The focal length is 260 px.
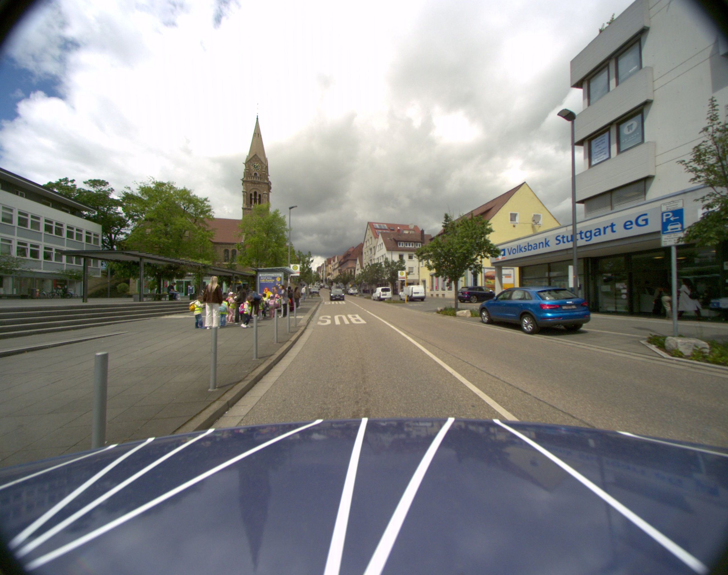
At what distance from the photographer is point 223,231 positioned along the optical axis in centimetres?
6558

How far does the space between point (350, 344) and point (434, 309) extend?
13.0m

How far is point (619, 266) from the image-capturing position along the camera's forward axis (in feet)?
47.3

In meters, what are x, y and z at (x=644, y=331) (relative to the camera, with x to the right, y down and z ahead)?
(9.52, 1.40, 8.72)

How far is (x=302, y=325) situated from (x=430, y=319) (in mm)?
6984

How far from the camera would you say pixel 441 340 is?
8359 mm

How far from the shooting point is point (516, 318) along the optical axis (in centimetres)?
928

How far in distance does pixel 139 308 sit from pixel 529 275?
23386 mm

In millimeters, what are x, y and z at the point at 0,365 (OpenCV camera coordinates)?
(-7231, 1493, 5068)

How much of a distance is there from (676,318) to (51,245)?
5510 cm

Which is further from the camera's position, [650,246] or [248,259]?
[248,259]

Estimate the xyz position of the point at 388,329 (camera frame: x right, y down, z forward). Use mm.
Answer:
(959, 1610, 10646)

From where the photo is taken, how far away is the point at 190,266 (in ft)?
56.3

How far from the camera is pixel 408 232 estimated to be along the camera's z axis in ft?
201

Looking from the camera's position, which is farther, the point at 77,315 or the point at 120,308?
the point at 120,308

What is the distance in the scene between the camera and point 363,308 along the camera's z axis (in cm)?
2119

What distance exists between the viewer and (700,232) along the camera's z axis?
511 cm

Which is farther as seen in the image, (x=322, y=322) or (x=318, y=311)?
(x=318, y=311)

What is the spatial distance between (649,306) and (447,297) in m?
21.1

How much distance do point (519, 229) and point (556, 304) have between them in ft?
77.8

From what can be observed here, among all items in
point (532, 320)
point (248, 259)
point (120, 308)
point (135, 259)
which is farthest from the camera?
point (248, 259)

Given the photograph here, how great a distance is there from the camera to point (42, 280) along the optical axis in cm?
3585

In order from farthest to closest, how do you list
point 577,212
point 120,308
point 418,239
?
1. point 418,239
2. point 120,308
3. point 577,212
